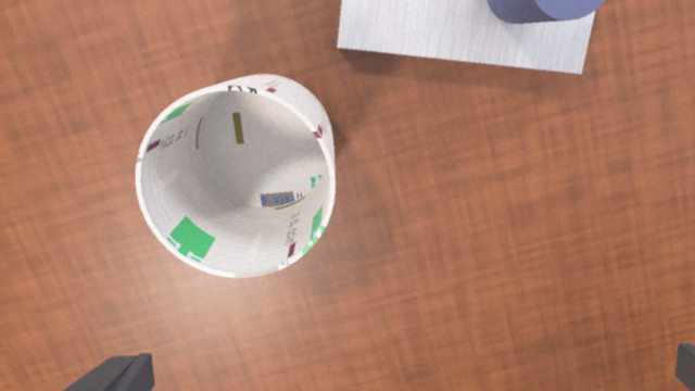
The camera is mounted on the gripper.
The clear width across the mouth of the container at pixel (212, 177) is 7.4 centimeters.
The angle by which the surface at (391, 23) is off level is 0 deg.
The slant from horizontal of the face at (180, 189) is 89 deg.
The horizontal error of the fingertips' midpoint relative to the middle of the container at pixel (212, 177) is 5.5 centimeters.
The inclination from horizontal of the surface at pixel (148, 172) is 90 deg.
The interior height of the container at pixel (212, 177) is 8.6 centimeters.
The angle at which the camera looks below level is 74 deg.
